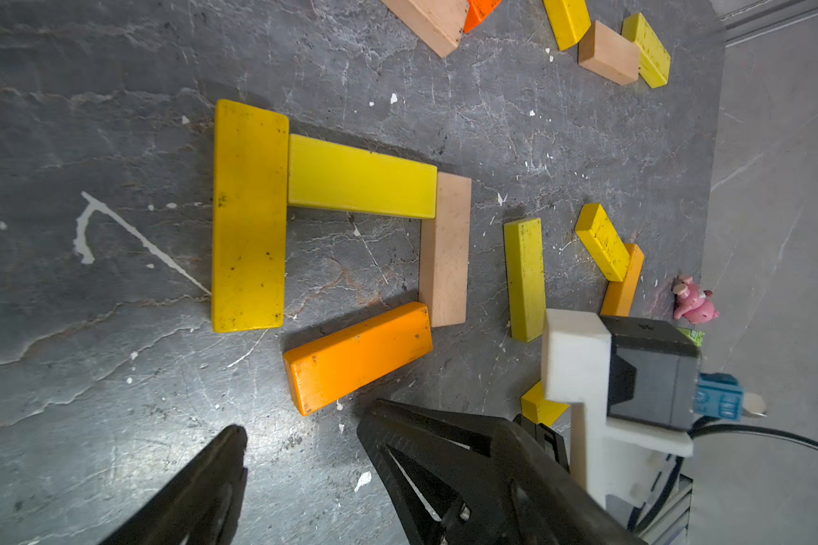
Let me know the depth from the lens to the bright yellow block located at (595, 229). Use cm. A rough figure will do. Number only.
29
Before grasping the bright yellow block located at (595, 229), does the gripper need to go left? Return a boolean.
False
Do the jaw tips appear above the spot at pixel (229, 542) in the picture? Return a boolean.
True
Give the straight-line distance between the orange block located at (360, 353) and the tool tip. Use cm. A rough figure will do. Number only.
7
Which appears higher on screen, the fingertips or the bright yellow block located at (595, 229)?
The bright yellow block located at (595, 229)
